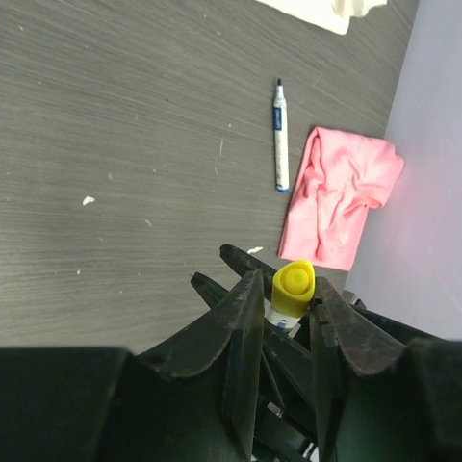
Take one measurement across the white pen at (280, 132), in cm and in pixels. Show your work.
Actual span ≈ 13.6 cm
Edge pixels: (279, 79), (282, 191)
Span in the image = √((282 - 279)² + (191 - 79)²) = 112 px
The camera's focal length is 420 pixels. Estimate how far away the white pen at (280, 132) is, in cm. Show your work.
Depth = focal length · actual span / span in the image = 420 · 13.6 / 112 = 51.0 cm
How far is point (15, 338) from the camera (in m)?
0.330
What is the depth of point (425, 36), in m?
0.738
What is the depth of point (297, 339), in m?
0.220
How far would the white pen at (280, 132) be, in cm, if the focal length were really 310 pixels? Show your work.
Depth = focal length · actual span / span in the image = 310 · 13.6 / 112 = 37.6 cm
